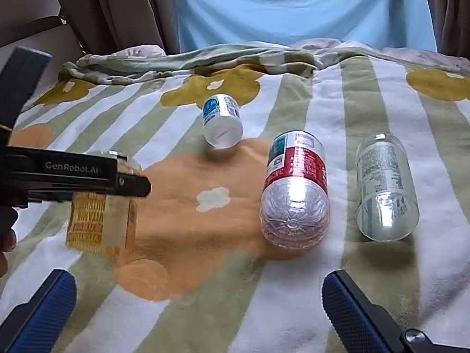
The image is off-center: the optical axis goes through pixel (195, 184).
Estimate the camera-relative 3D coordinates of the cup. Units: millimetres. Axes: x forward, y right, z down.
(216, -73, 20)
